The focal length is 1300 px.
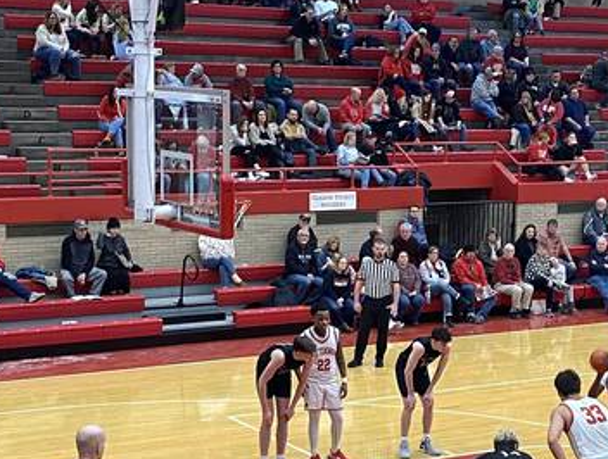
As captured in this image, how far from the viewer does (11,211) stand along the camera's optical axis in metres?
19.7

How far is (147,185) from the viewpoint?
38.4ft

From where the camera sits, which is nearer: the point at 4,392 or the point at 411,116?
the point at 4,392

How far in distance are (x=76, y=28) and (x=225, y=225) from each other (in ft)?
44.9

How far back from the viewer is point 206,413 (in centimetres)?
1523

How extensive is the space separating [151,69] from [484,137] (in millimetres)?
16026

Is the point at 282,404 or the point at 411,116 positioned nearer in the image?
the point at 282,404

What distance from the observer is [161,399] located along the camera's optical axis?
1586 centimetres

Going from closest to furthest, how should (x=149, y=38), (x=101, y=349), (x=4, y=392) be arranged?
(x=149, y=38) < (x=4, y=392) < (x=101, y=349)

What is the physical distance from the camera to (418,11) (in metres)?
29.8

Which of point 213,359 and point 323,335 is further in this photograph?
point 213,359

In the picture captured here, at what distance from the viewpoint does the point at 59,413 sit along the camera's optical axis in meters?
15.0

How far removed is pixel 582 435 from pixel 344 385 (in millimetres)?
3764

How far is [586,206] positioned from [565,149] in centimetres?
149

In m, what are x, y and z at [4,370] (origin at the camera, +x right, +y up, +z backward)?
(-4.08, -1.92, -17.43)

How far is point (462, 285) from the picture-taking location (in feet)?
71.7

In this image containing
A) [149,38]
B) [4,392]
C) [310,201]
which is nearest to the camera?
[149,38]

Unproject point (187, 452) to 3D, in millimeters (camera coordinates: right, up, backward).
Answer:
(-1222, -2345, -13476)

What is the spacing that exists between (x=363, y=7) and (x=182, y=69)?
7125 mm

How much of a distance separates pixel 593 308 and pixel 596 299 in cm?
32

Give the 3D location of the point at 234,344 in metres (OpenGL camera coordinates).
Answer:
(-1.07, -1.75, -19.65)

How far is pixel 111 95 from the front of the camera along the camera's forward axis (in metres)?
22.9

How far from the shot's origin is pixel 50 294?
19.9 meters
